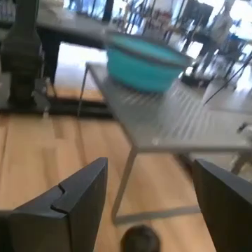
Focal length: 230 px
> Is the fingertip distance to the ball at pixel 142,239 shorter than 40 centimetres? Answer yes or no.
Yes
